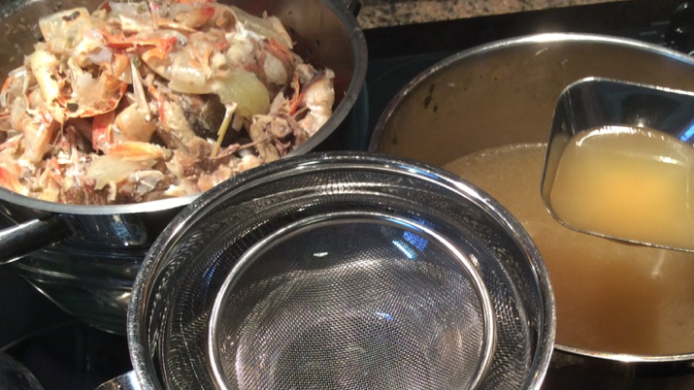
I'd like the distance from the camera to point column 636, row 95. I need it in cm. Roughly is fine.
Looks like 62 cm.
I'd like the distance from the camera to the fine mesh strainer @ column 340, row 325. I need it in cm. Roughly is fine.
Looks like 49 cm.
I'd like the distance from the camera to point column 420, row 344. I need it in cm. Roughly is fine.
Looks like 48 cm.
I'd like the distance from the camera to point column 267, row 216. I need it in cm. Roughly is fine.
Looks like 49 cm.
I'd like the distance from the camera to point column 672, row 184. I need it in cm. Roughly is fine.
Looks like 62 cm.
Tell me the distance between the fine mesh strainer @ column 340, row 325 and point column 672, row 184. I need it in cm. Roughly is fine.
23 cm
